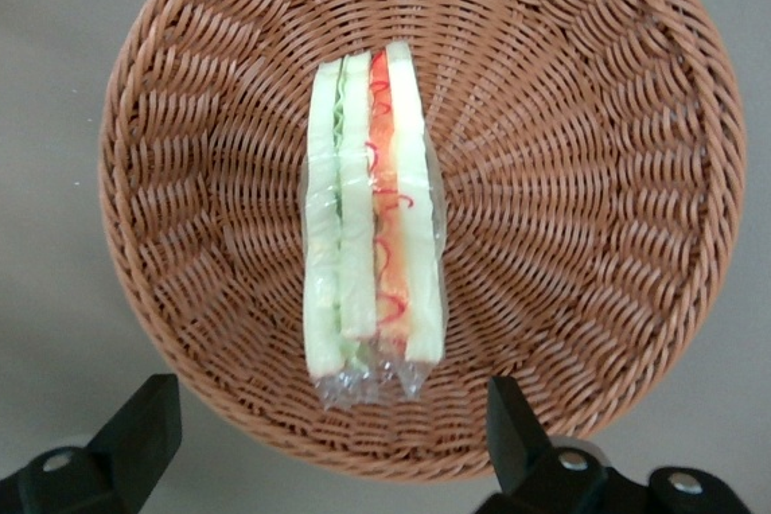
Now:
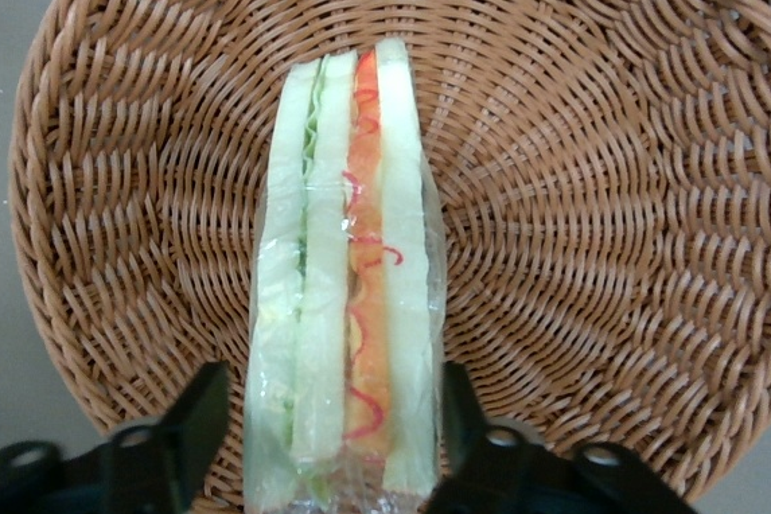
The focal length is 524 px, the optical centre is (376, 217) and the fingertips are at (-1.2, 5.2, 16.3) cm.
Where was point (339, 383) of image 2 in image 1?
[372, 288]
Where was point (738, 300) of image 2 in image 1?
[671, 239]
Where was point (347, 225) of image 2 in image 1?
[371, 181]
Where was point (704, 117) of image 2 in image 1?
[641, 97]
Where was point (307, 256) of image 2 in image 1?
[342, 203]
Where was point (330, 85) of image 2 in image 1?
[351, 78]
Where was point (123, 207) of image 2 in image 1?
[182, 183]
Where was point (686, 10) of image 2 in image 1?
[621, 15]
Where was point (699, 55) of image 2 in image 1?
[633, 49]
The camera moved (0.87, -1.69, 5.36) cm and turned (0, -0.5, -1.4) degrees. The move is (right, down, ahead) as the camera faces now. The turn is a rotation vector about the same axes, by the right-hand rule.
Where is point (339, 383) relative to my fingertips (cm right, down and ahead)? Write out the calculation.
Same point in image 1: (372, 288)
Lens distortion: small
With the camera's turn undone = (372, 288) rotated by (0, 0.5, 1.4) degrees = (375, 288)
Shift in y = 288 − 383 = -95 px
Pixels from centre = 288 − 217 = 71 px
Depth = (focal length × move down − pixels from centre × move ahead) ÷ shift = (524 × (-1.69) − 71 × 5.36) ÷ (-95) = (-885.56 − 380.56) ÷ (-95) = -1266.12 ÷ (-95) = 13.3 cm
Right of the camera = (x − centre x) × depth ÷ focal length = (339 − 376) × 13.3 ÷ 524 = -0.9 cm
Down from the camera = (y − centre y) × depth ÷ focal length = (383 − 217) × 13.3 ÷ 524 = 4.2 cm
Offset = (right, down, depth) − fingertips = (-0.9, 4.2, 13.3) − (-1.2, 5.2, 16.3) = (0.3, -1.0, -3.0) cm
Between the fingers? maybe
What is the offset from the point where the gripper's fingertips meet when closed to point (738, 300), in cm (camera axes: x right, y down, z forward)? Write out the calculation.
Same point in image 1: (671, 239)
Lens distortion: small
With the camera's turn undone = (671, 239) rotated by (0, 0.5, 1.4) degrees = (676, 246)
Shift in x = 676 − 738 = -62 px
Pixels from centre = 676 − 376 = 300 px
Depth = (focal length × move right − pixels from centre × move ahead) ÷ shift = (524 × 0.87 − 300 × 5.36) ÷ (-62) = (455.88 − 1608) ÷ (-62) = -1152.12 ÷ (-62) = 18.6 cm
Right of the camera = (x − centre x) × depth ÷ focal length = (738 − 376) × 18.6 ÷ 524 = 12.8 cm
Down from the camera = (y − centre y) × depth ÷ focal length = (300 − 217) × 18.6 ÷ 524 = 2.9 cm
Offset = (right, down, depth) − fingertips = (12.8, 2.9, 18.6) − (-1.2, 5.2, 16.3) = (14.0, -2.3, 2.3) cm
Between the fingers? no
